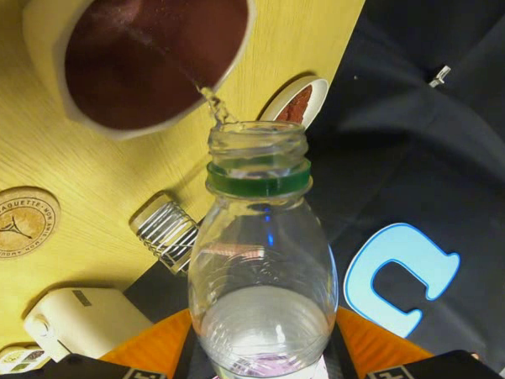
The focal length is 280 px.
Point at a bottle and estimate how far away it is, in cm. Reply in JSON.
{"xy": [261, 268], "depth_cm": 8.9}
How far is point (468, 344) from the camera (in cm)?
55.0
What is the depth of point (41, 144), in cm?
15.3
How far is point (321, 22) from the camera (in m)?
0.354
